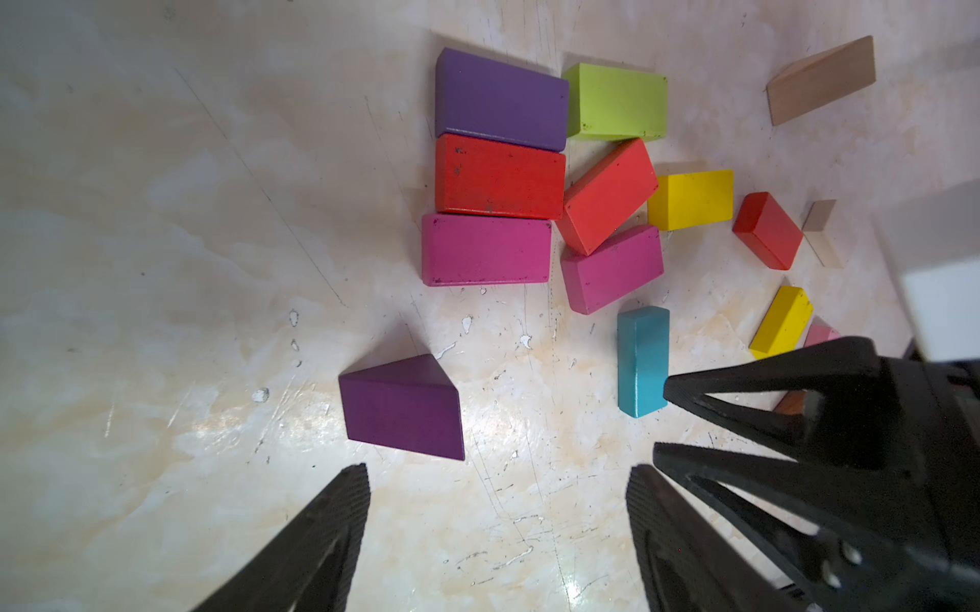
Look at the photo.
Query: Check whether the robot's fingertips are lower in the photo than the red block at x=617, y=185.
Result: Yes
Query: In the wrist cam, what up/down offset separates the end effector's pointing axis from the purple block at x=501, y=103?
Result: Up 9.0 cm
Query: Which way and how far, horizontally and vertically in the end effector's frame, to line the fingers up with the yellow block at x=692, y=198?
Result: Right 12.0 cm / up 4.3 cm
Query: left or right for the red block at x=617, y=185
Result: Right
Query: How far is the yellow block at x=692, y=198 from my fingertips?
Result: 19.4 cm
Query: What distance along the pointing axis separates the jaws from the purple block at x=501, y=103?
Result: 10.5 cm
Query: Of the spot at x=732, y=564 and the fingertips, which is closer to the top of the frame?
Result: The fingertips
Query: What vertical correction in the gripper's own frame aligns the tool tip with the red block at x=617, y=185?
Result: Up 5.4 cm
